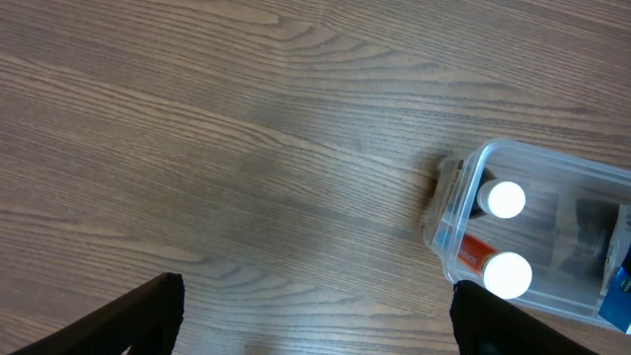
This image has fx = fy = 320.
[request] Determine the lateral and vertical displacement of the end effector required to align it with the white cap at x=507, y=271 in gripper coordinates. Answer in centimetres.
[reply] 13.9 right, 9.1 down
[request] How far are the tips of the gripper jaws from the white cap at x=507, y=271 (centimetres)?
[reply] 19.8
